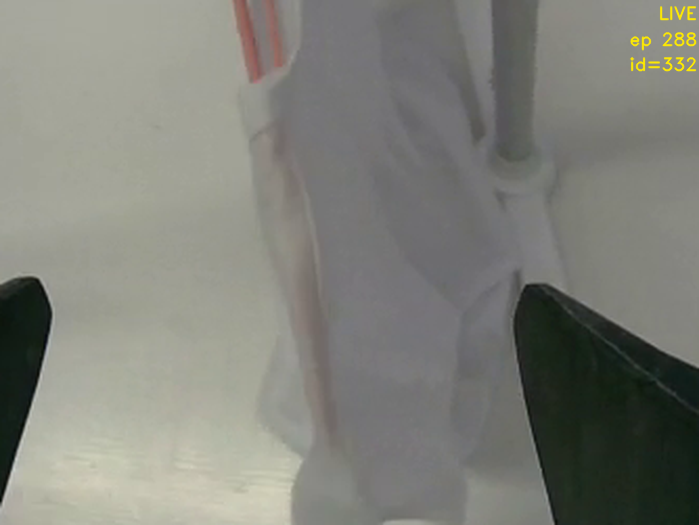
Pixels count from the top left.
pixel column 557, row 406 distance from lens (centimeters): 13
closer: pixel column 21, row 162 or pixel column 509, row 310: pixel column 509, row 310
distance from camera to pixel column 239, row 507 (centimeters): 56
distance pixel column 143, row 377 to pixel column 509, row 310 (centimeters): 27
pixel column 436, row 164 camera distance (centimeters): 62
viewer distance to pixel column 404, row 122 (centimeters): 64
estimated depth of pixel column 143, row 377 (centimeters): 60
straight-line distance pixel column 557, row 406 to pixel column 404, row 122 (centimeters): 53
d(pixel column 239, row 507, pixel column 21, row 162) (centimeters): 34
